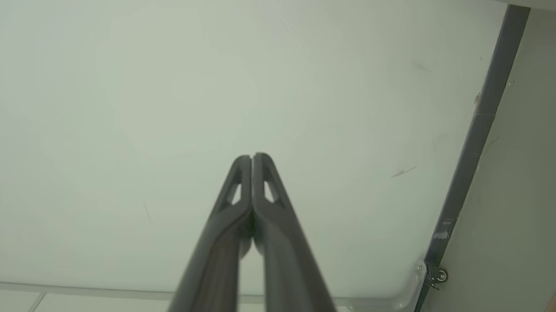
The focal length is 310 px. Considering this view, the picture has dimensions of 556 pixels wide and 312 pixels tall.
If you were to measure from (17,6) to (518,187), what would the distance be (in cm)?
107.2

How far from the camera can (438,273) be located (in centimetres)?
89.8

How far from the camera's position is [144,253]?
0.869 meters

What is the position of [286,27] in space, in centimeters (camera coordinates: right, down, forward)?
(1.7, -25.9, 65.8)

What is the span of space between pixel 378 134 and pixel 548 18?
0.351m

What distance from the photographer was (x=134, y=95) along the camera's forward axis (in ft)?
2.224

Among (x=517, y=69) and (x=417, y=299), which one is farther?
(x=417, y=299)

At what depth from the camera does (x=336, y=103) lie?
0.734 m

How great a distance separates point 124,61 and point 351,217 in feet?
2.217

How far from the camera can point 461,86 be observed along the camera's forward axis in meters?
0.745

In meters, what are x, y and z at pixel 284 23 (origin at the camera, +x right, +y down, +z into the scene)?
(0.013, -0.267, 0.655)

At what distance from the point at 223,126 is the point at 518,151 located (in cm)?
60.5

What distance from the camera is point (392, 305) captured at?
39.65 inches

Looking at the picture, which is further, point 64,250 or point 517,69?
point 64,250

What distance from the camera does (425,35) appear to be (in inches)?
27.33

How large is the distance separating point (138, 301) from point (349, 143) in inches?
32.25

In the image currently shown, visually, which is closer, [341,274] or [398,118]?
[398,118]

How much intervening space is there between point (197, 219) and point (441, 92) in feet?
2.174

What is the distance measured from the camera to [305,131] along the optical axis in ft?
2.473

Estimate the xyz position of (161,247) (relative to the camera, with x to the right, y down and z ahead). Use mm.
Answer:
(-336, 267, 863)

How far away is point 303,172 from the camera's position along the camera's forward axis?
0.798 meters
